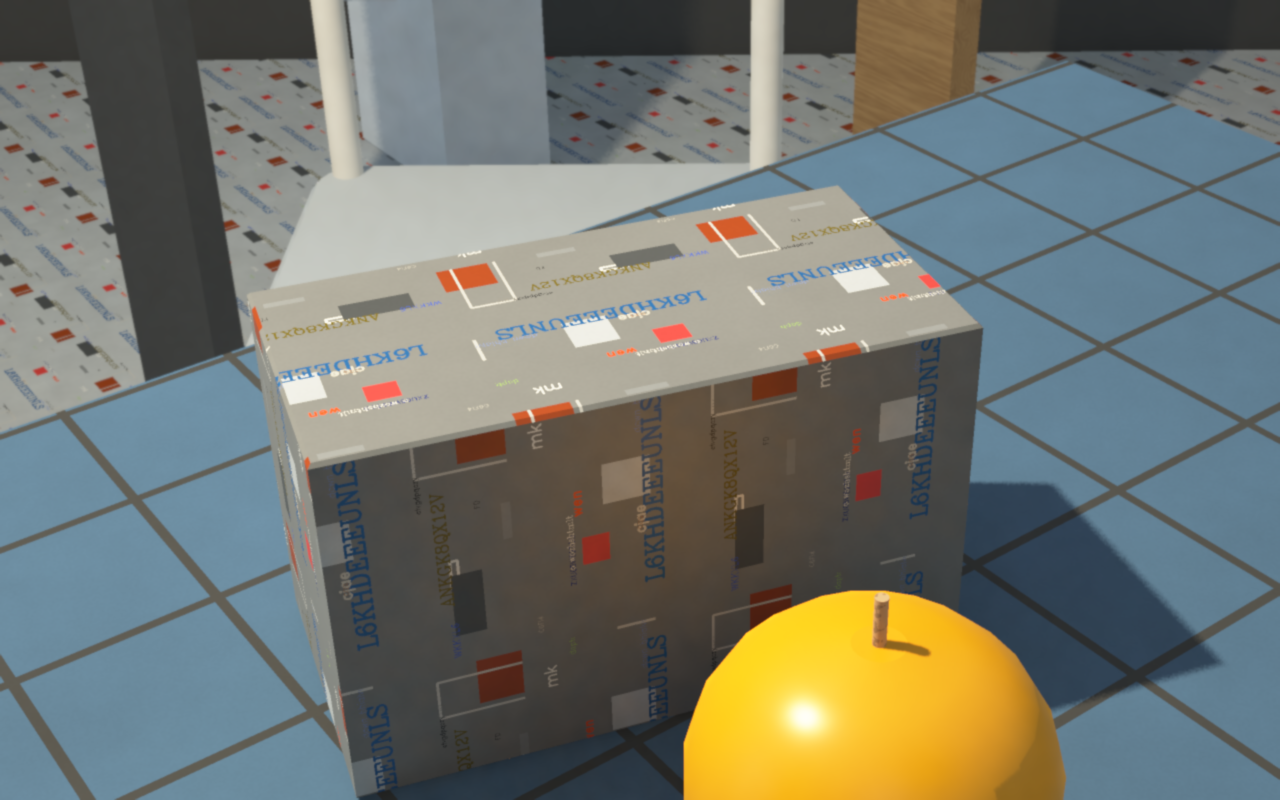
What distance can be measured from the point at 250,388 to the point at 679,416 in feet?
0.643

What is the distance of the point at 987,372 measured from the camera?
506 mm

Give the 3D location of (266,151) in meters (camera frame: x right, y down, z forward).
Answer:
(-0.573, -0.381, 2.805)

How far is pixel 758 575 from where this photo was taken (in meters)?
0.379

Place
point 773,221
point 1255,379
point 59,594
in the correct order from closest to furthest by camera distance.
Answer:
point 773,221 < point 59,594 < point 1255,379

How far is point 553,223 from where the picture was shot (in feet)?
5.157

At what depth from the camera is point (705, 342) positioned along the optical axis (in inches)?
14.24

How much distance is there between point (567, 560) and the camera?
36.0cm

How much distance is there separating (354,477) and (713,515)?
7.5 cm

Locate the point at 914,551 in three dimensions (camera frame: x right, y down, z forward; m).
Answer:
(0.059, 0.032, 0.391)

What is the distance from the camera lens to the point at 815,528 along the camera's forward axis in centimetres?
37.8

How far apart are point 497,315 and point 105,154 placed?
1584 millimetres

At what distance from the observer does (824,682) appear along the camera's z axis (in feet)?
1.014

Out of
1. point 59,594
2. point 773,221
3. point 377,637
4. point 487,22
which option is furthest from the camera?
point 487,22

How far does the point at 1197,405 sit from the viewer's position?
0.490 m

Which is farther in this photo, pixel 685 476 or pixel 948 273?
pixel 948 273

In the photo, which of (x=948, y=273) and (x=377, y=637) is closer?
(x=377, y=637)

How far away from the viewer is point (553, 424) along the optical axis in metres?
0.342

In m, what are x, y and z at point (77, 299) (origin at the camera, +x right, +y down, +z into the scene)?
(-0.747, -0.133, 2.427)

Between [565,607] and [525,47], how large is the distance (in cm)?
232.0

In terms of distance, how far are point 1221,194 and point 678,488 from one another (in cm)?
30.8

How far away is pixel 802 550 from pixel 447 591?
0.249 feet
